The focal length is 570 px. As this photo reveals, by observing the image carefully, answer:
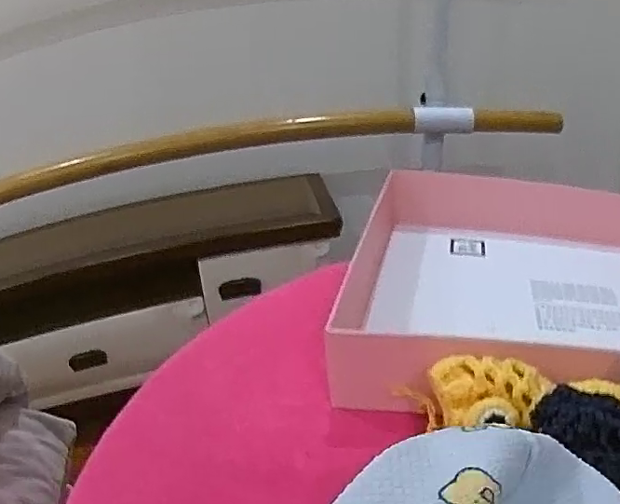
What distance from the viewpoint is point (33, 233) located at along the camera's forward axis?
4.865 feet

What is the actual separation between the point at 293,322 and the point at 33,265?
43.26 inches

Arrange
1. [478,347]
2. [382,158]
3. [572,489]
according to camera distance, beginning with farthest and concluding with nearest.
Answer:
[382,158] → [478,347] → [572,489]

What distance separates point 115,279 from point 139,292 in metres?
0.067

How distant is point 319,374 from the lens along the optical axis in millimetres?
362

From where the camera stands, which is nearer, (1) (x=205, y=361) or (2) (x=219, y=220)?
(1) (x=205, y=361)

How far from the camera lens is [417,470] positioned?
89mm

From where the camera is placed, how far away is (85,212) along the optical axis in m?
1.550

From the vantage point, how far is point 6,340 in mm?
1335

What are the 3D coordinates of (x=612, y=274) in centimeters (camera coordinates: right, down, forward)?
(24.8, 0.9, 44.3)

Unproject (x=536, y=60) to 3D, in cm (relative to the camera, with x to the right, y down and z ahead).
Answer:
(60.6, -59.3, 156.7)

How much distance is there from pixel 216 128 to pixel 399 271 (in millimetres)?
865

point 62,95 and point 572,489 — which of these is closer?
point 572,489

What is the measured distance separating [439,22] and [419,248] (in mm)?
1012

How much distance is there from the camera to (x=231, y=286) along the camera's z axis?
1.404 m

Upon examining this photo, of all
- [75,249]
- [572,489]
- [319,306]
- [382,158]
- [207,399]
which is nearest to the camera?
[572,489]

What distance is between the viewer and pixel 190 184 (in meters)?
1.588

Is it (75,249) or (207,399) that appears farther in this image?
(75,249)

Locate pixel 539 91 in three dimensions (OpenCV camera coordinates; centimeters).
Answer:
(63.5, -50.7, 161.3)

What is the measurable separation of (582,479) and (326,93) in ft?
4.960

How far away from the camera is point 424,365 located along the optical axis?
28.8cm

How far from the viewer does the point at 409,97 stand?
5.142 ft

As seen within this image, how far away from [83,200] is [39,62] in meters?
0.411
